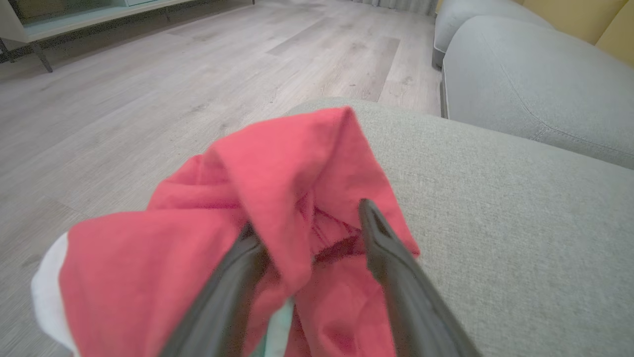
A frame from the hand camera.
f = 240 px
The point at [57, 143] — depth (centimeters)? 77.2 centimeters.
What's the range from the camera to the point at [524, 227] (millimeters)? 179 millimeters.
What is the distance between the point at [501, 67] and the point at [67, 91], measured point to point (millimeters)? 1610 millimeters.
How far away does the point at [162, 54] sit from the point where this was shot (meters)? 1.352 meters.
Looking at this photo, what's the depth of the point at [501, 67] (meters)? 0.634 meters.
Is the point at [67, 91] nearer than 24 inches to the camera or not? No.
